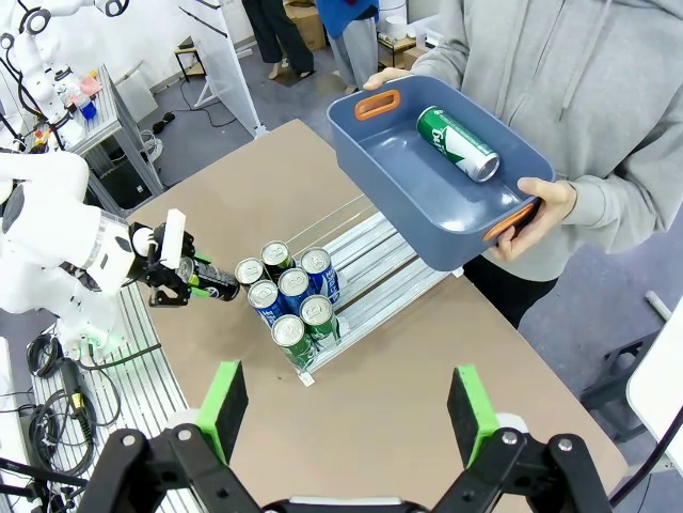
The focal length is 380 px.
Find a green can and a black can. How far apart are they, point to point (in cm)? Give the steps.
Green can: pixel (318, 315), depth ≈ 58.9 cm
Black can: pixel (209, 282), depth ≈ 61.8 cm
Gap in the image plane ≈ 19.1 cm
Depth gap = 61.8 − 58.9 = 2.9 cm
Straight-line distance = √(gap in the image plane² + depth gap²) = √(19.1² + 2.9²) = 19.3 cm
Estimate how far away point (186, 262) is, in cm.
58.9
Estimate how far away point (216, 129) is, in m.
2.472
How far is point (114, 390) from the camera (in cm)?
83.4
